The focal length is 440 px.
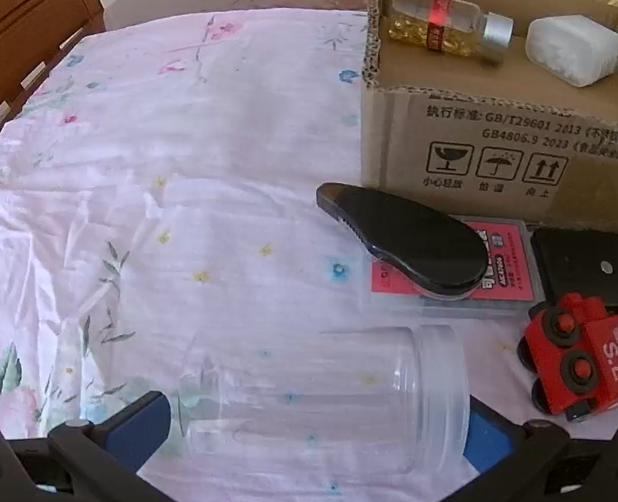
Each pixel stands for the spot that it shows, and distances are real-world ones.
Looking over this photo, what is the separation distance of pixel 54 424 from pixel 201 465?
7.4 cm

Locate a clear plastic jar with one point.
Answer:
(326,398)

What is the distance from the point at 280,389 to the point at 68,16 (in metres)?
0.584

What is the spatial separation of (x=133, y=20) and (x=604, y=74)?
1.603 feet

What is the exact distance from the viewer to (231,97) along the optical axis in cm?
29.6

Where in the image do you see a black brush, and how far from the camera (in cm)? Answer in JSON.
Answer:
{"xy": [407, 239], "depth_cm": 18.9}

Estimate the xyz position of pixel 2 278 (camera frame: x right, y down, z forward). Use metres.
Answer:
(-0.181, 0.011, 0.212)

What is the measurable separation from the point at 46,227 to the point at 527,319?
0.268 m

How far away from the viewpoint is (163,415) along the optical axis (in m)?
0.124

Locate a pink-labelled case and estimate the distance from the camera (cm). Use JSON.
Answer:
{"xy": [507, 274], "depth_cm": 19.1}

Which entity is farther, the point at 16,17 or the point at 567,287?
the point at 16,17

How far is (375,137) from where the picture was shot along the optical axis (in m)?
0.186

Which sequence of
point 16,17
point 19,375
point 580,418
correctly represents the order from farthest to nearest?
point 16,17 → point 19,375 → point 580,418

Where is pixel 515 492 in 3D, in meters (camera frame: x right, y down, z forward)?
(0.037, 0.041, 0.062)

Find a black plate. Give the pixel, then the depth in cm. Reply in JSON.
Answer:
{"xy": [590, 265], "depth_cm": 19.4}

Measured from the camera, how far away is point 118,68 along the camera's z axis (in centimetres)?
34.7

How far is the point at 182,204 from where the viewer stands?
0.234 meters

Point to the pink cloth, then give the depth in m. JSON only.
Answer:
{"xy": [137, 162], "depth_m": 0.258}

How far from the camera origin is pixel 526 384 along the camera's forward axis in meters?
0.168

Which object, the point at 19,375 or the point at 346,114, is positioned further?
the point at 346,114

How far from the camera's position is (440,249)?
18.5 centimetres

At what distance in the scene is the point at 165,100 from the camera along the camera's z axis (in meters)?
0.300
